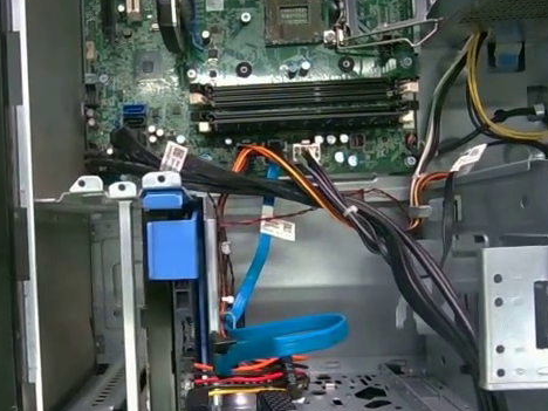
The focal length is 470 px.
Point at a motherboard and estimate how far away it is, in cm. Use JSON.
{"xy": [220, 48], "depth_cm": 34.7}
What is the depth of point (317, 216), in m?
0.36
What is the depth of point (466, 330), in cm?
23.1
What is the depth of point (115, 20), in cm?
34.8
